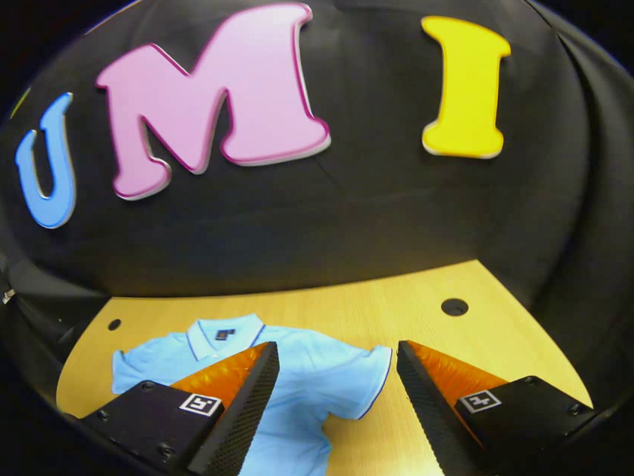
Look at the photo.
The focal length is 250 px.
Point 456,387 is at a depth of 7.1 centimetres.
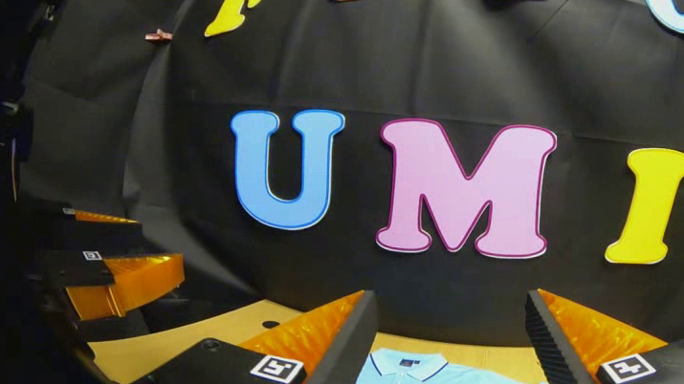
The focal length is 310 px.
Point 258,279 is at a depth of 87.0 centimetres.
